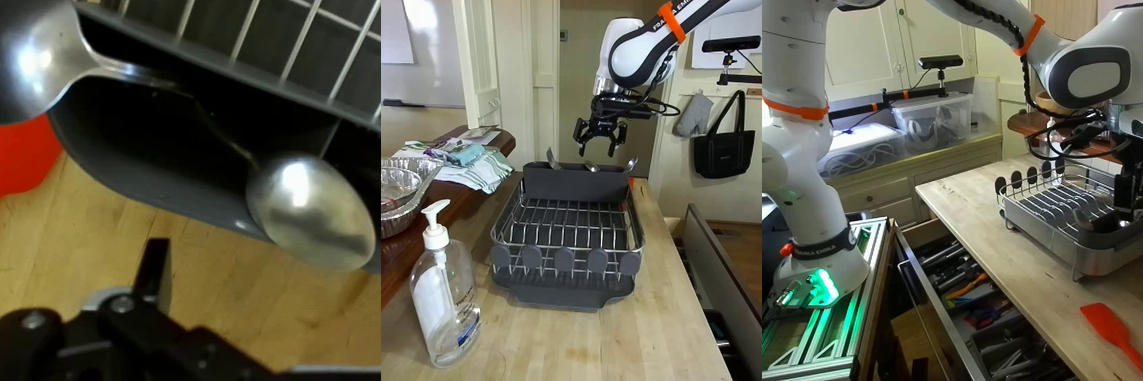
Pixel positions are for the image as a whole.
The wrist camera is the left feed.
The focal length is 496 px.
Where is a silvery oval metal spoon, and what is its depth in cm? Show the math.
Pixel: (313, 212)
Opposite edges: (257, 222), (301, 153)
Apparent size = √((301 - 257)² + (222 - 153)²) = 82 px
True size ≈ 3.0 cm
Depth = focal length × true size / apparent size = 496 × 3.0 / 82 = 18.1 cm
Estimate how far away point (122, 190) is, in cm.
17.2
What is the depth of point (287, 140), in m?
0.204
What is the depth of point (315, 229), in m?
0.171
